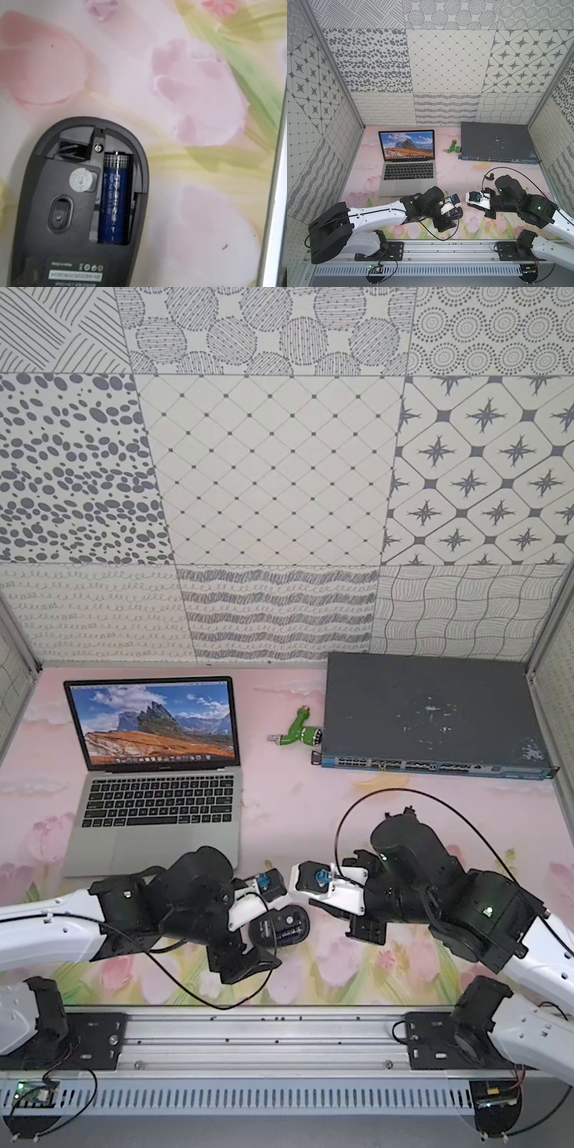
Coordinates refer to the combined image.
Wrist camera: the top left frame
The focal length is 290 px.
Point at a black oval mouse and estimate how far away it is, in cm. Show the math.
Pixel: (76, 227)
Endpoints: (16, 222), (140, 245)
Size in pixels = sqrt((140 - 16)^2 + (245 - 222)^2) = 126 px
Real size ≈ 5.7 cm
Distance = focal length * real size / size in pixels = 290 * 5.7 / 126 = 13.1 cm
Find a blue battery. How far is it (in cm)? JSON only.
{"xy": [114, 200], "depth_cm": 14.1}
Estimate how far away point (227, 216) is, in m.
0.176
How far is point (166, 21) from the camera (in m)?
0.204
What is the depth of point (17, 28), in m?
0.178
